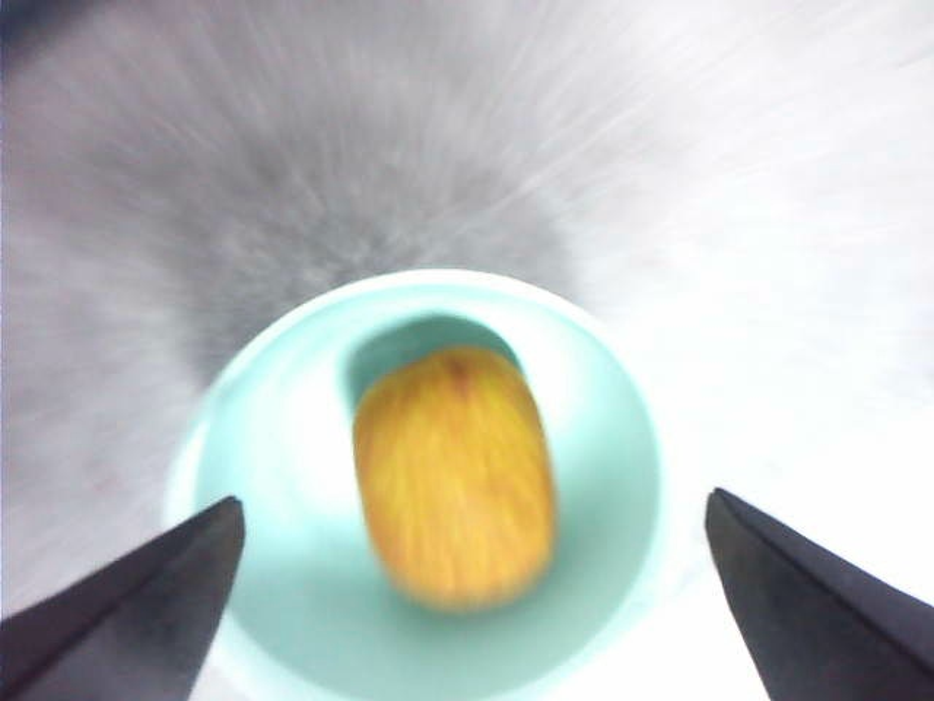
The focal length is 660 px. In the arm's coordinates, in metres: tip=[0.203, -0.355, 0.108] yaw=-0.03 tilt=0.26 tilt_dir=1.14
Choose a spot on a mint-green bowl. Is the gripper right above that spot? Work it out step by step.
Mint-green bowl: pixel (315, 627)
Where the gripper would land: (461, 442)
Offset right in the image ≈ -0.040 m
Offset up in the image ≈ -0.055 m
Image right, in the arm's axes = (cos(yaw), sin(yaw)) = (cos(-0.03), sin(-0.03)) = (1.000, -0.030)
Image up, in the arm's axes = (-sin(yaw), cos(yaw)) = (0.030, 1.000)
Move = offset right × image right + offset up × image up = -0.040 × (1.000, -0.030) + (-0.055) × (0.030, 1.000) = (-0.042, -0.054) m
New position = tip + move = (0.203, -0.355) + (-0.042, -0.054) = (0.161, -0.409) m
Distance to move = √((-0.042)² + (-0.054)²) = 0.068 m
Lined up (within 0.02 m)? 0.068 ≥ 0.02, so no
